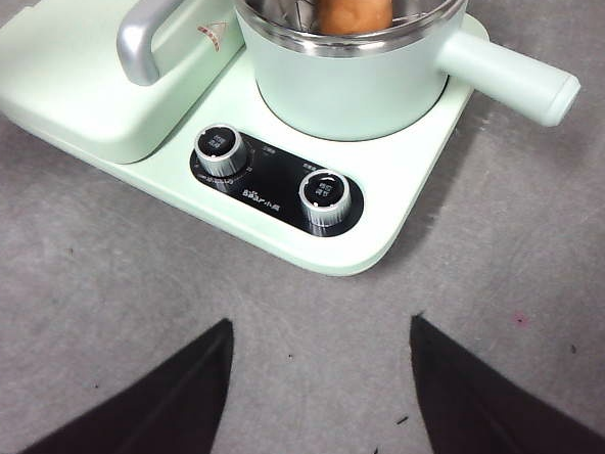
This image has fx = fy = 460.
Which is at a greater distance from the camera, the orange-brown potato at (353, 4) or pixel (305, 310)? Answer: Pixel (305, 310) is further.
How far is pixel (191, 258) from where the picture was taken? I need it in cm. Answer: It's 37.1 centimeters away.
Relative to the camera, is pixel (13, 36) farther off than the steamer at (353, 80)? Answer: yep
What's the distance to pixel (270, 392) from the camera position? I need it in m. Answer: Roughly 0.317 meters from the viewpoint.
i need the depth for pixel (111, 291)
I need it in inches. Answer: It's about 14.4 inches away.
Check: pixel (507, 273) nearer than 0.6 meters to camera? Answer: yep
